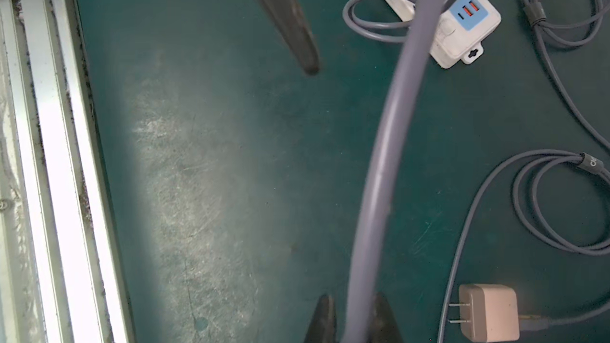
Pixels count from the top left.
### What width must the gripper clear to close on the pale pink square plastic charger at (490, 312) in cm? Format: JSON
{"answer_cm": 4.9}

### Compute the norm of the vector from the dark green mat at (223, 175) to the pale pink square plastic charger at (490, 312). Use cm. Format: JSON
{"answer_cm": 27.2}

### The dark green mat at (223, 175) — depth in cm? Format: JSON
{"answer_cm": 31.9}

